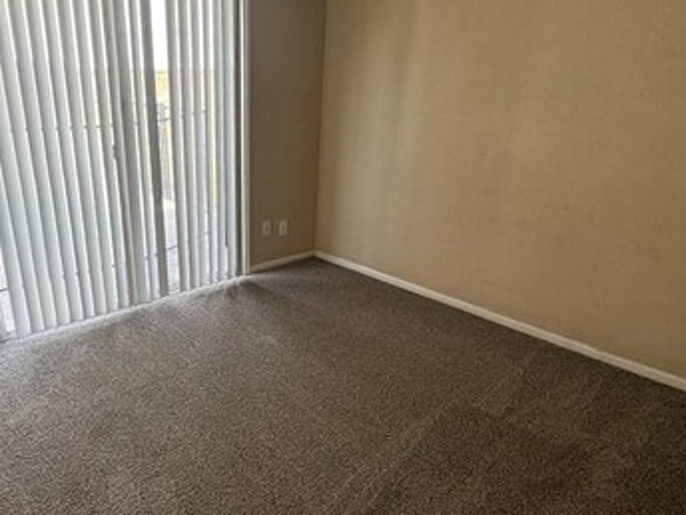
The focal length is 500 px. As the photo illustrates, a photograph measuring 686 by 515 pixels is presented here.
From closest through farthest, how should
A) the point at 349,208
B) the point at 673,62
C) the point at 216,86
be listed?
the point at 673,62 < the point at 216,86 < the point at 349,208

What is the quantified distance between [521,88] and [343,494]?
2.30 m

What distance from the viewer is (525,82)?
2.97m

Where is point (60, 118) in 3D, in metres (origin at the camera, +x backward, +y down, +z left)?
(-2.38, -0.73, 1.48)

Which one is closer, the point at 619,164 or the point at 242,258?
the point at 619,164

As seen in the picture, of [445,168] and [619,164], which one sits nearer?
[619,164]

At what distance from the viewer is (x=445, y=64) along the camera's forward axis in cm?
320

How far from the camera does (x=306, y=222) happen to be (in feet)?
13.3

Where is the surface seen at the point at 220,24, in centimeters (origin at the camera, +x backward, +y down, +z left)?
(-304, -142, 79)

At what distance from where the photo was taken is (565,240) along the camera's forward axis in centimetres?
300

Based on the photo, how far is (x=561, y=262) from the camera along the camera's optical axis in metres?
3.03

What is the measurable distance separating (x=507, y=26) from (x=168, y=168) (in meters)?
2.02

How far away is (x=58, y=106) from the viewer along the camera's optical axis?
2361mm

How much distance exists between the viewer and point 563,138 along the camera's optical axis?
2915 millimetres

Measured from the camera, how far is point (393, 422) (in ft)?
7.28

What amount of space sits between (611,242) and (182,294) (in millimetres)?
2457

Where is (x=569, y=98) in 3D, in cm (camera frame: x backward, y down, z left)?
(-287, -78, -107)

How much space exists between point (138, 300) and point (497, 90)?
243cm

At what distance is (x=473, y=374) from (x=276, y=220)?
1.84 metres

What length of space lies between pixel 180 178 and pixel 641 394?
2.68 meters

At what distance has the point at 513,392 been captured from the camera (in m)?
2.56

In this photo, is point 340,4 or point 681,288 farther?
point 340,4

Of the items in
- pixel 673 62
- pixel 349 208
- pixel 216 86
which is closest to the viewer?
pixel 673 62
